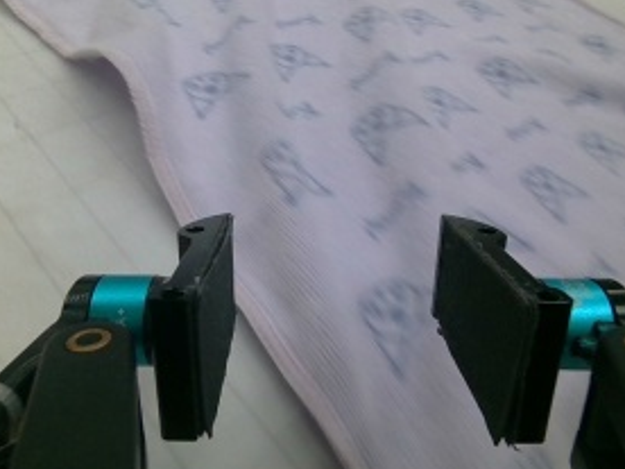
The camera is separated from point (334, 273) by 14.6 centimetres.
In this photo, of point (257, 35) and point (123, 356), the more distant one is point (257, 35).
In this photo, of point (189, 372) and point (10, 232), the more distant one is point (10, 232).
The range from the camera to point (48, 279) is 13.1 centimetres.
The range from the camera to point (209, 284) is 7.6 centimetres.
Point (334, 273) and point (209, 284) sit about 7.3 centimetres from each other.
